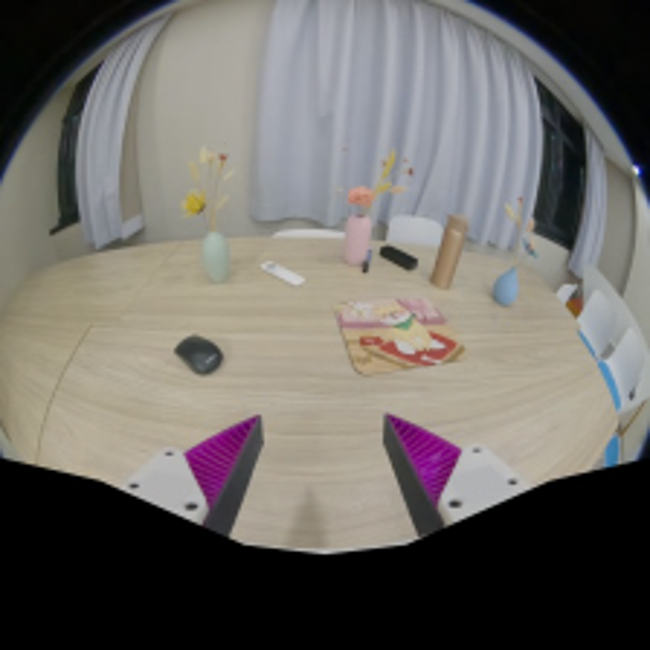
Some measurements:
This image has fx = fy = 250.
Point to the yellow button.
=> not visible
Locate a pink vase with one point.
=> column 361, row 239
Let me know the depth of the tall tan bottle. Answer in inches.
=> approximately 23.6 inches
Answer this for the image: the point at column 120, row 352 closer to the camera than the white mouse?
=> no white mouse in this image
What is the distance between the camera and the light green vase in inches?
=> approximately 21.1 inches
